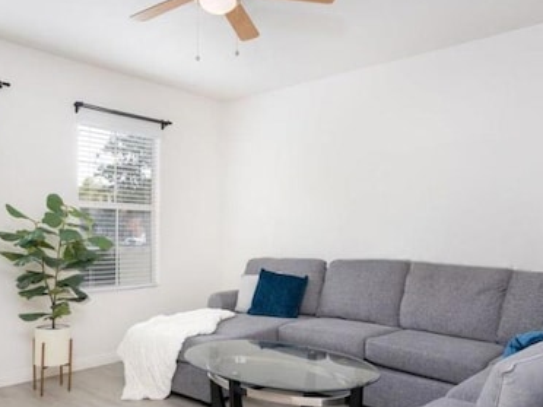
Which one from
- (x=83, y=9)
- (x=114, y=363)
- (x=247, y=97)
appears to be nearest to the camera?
(x=83, y=9)

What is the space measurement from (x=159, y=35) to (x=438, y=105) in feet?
7.37

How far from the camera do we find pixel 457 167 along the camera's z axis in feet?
12.8

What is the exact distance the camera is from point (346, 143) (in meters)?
4.59

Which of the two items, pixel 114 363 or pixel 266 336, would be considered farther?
pixel 114 363

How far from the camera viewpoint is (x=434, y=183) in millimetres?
4031

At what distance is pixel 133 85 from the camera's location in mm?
4756

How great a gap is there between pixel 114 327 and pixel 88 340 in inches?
11.0

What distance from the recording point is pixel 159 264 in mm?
4898

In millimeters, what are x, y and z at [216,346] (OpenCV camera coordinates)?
(-340, 887, 2995)

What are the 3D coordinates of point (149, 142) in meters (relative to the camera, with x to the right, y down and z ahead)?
(-1.22, -0.60, 4.93)

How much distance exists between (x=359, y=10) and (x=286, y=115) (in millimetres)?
1834

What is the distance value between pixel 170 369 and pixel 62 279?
129 cm

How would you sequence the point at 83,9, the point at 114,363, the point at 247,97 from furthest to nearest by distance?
1. the point at 247,97
2. the point at 114,363
3. the point at 83,9

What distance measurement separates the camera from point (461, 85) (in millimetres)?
3925

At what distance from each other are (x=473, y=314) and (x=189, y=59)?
9.81 ft

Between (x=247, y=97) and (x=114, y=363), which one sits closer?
(x=114, y=363)

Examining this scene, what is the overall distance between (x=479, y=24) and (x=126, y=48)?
2.65 m

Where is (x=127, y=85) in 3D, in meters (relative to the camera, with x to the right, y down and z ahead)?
(-1.36, -1.11, 4.71)

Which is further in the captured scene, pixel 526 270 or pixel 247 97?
pixel 247 97

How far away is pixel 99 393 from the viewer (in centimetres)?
354

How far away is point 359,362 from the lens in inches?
106

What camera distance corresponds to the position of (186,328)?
3505 mm
